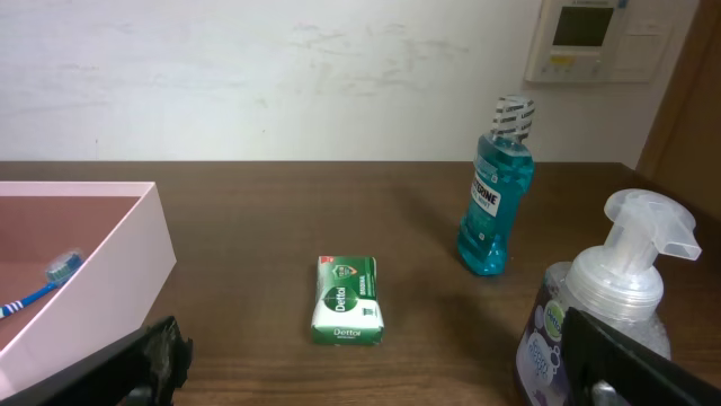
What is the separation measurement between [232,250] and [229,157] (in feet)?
0.85

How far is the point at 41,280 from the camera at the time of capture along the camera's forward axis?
1.136 feet

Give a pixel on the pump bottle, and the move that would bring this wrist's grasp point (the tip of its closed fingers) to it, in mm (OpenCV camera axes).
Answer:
(613, 310), offset (136, 23, 97)

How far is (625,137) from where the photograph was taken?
663 millimetres

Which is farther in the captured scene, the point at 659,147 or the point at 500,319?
the point at 659,147

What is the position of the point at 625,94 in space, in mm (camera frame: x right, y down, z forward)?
(461, -184, 621)

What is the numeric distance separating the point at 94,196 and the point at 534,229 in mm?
489

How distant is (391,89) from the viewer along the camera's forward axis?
0.58 metres

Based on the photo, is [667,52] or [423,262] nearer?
[423,262]

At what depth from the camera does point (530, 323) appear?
25.6 cm

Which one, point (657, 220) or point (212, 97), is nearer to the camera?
point (657, 220)

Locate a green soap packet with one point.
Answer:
(347, 299)

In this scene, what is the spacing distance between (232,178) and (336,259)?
288 mm

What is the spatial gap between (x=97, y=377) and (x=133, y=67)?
0.59 m

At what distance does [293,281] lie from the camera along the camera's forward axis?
36.3cm

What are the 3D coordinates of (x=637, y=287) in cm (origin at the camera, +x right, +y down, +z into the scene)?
(14.5, 4.4, 18.7)

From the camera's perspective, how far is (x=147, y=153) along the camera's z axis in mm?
598

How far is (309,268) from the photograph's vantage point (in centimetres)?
38.0

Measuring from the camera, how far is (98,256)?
234mm
